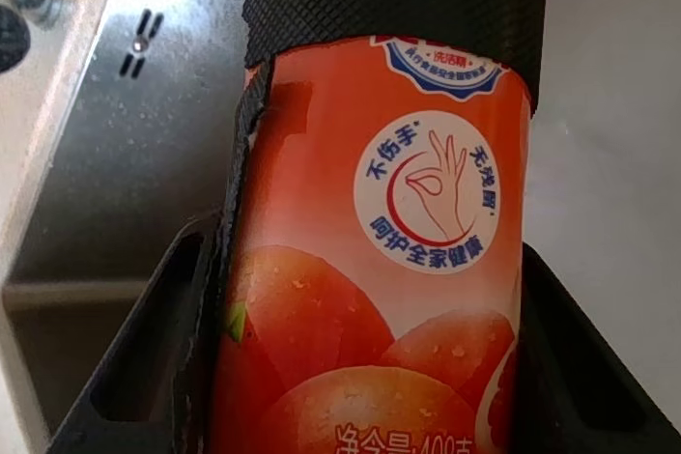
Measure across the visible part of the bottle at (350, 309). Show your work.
Real size ≈ 4.7 cm
Opposite edges: (227, 301), (518, 322)
Apparent size = √((518 − 227)² + (322 − 301)²) = 292 px
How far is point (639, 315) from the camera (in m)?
0.353
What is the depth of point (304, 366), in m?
0.093
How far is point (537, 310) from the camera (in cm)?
10.7
